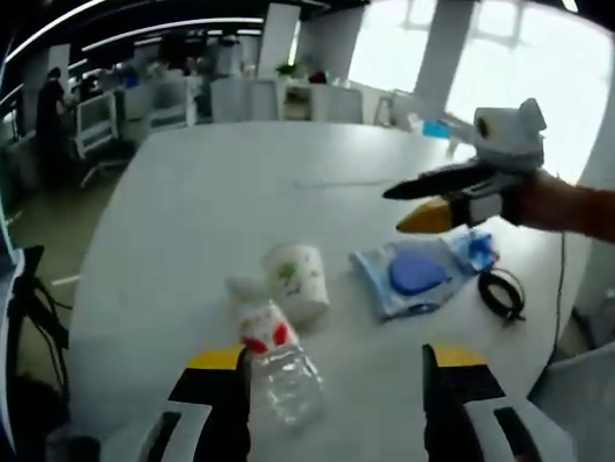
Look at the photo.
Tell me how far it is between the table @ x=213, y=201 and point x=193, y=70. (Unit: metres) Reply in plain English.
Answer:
That's roughly 3.064 m.
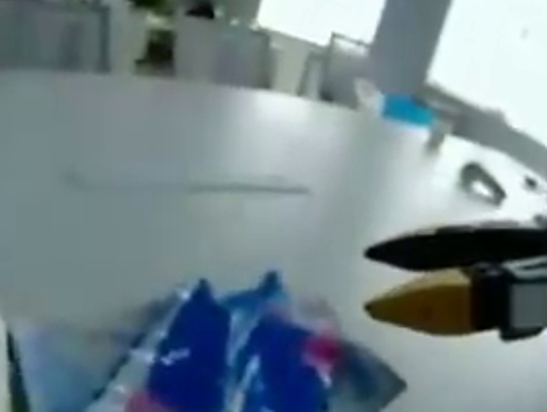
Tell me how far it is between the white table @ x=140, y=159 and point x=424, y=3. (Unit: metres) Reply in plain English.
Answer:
That's roughly 2.862 m.
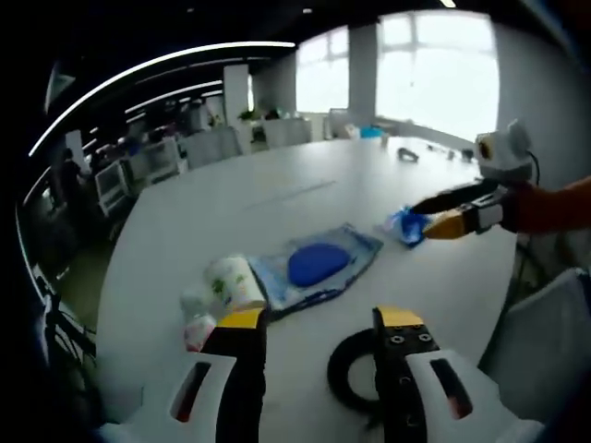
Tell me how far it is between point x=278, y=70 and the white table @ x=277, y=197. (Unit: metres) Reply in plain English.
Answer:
That's roughly 5.206 m.
